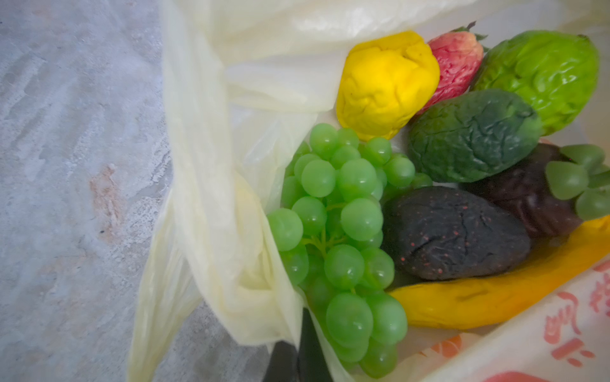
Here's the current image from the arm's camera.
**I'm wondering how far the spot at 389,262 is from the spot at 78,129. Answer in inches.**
10

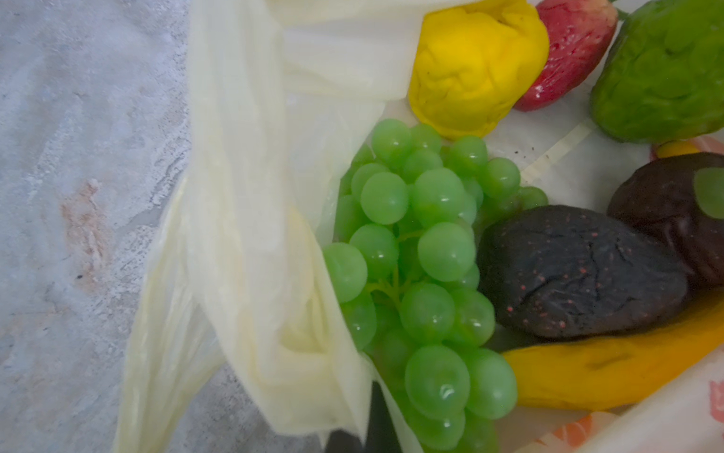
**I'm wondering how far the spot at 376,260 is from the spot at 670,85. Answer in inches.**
7

